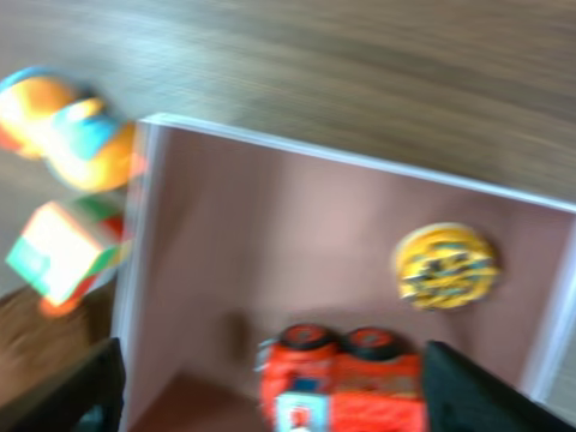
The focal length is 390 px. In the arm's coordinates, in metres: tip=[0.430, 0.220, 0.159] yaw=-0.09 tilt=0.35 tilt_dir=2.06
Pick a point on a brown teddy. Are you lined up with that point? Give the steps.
Brown teddy: pixel (31, 343)
Where the gripper would land: (328, 233)
Error right in the image ≈ -0.191 m
Error up in the image ≈ -0.073 m
Image right, in the arm's axes = (cos(yaw), sin(yaw)) = (cos(-0.09), sin(-0.09)) = (0.996, -0.090)
Image up, in the arm's axes = (-sin(yaw), cos(yaw)) = (0.090, 0.996)
Move = error right × image right + error up × image up = -0.191 × (0.996, -0.090) + (-0.073) × (0.090, 0.996) = (-0.197, -0.056) m
Target = tip + move = (0.430, 0.220) + (-0.197, -0.056) = (0.233, 0.164) m
Length of the move = √((-0.197)² + (-0.056)²) = 0.205 m
Lined up (within 0.02 m)? 0.205 ≥ 0.02, so no
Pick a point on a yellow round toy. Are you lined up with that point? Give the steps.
Yellow round toy: pixel (447, 271)
Where the gripper would land: (328, 233)
Error right in the image ≈ 0.067 m
Error up in the image ≈ -0.012 m
Image right, in the arm's axes = (cos(yaw), sin(yaw)) = (cos(-0.09), sin(-0.09)) = (0.996, -0.090)
Image up, in the arm's axes = (-sin(yaw), cos(yaw)) = (0.090, 0.996)
Move = error right × image right + error up × image up = 0.067 × (0.996, -0.090) + (-0.012) × (0.090, 0.996) = (0.066, -0.018) m
Target = tip + move = (0.430, 0.220) + (0.066, -0.018) = (0.496, 0.202) m
Length of the move = √(0.066² + (-0.018)²) = 0.068 m
Lined up (within 0.02 m)? 0.068 ≥ 0.02, so no
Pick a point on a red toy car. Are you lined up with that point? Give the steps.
Red toy car: pixel (341, 382)
Where the gripper would land: (328, 233)
Error right in the image ≈ 0.013 m
Error up in the image ≈ -0.072 m
Image right, in the arm's axes = (cos(yaw), sin(yaw)) = (cos(-0.09), sin(-0.09)) = (0.996, -0.090)
Image up, in the arm's axes = (-sin(yaw), cos(yaw)) = (0.090, 0.996)
Move = error right × image right + error up × image up = 0.013 × (0.996, -0.090) + (-0.072) × (0.090, 0.996) = (0.006, -0.073) m
Target = tip + move = (0.430, 0.220) + (0.006, -0.073) = (0.436, 0.147) m
Length of the move = √(0.006² + (-0.073)²) = 0.073 m
Lined up (within 0.02 m)? 0.073 ≥ 0.02, so no
